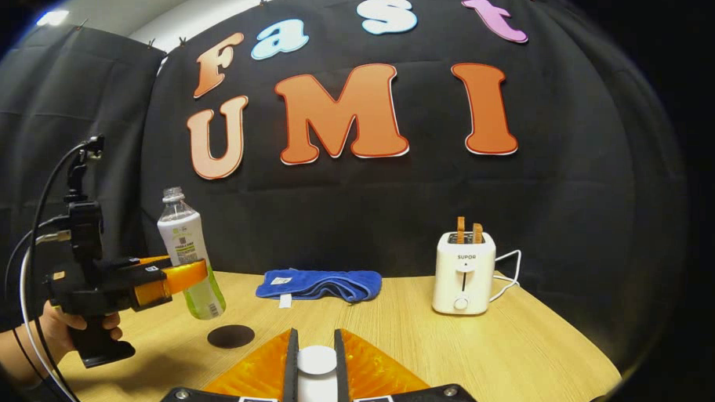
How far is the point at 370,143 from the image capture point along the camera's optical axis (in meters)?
0.664

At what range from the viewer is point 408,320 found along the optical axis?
44.7 cm

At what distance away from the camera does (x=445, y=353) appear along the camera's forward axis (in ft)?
1.016

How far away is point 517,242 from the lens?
0.572m

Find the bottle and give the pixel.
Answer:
(186, 250)

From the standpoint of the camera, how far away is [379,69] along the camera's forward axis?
2.075 ft

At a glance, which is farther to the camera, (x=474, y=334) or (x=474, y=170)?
(x=474, y=170)

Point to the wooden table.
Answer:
(513,356)

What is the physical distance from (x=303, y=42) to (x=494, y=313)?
1.009 metres

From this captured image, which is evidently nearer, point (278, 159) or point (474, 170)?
point (474, 170)

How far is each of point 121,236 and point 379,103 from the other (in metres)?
1.175

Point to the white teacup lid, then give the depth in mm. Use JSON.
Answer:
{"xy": [318, 359], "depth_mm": 109}

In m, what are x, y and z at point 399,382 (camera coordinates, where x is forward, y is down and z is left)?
(0.083, 0.089, -0.024)

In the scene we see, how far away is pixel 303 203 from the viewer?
0.730 metres

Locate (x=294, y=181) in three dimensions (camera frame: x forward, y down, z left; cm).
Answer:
(72.7, -6.8, 18.6)

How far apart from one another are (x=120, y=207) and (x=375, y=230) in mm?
1087

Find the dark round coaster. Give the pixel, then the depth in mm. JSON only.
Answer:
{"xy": [230, 337], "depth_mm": 370}

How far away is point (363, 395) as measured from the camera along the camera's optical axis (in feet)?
0.244

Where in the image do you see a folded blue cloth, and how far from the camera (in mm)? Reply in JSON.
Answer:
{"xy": [317, 285], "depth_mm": 594}

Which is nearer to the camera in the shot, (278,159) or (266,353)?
(266,353)

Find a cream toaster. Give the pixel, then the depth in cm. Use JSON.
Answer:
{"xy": [463, 273], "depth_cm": 42.0}

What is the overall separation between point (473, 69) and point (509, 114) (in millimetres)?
166

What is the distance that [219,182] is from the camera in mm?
780
